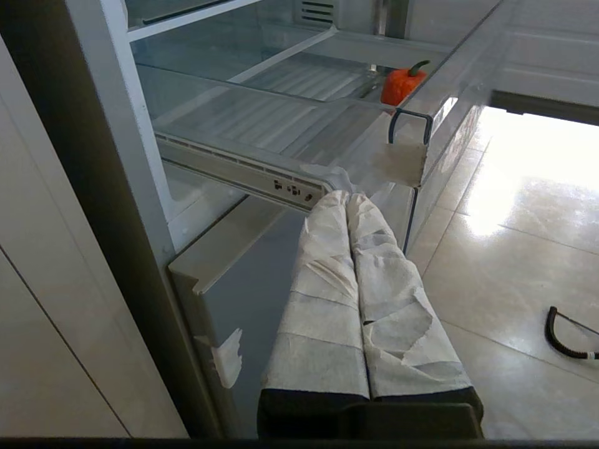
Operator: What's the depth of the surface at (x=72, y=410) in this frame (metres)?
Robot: Approximately 0.422 metres
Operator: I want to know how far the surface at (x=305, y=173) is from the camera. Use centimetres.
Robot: Approximately 36.9 centimetres
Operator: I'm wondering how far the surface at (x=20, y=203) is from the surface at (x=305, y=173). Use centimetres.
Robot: Approximately 22.7 centimetres
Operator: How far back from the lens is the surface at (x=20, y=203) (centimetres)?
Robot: Approximately 31.2 centimetres
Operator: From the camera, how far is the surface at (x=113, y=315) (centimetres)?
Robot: Approximately 43.0 centimetres
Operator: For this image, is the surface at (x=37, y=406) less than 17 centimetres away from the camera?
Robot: No
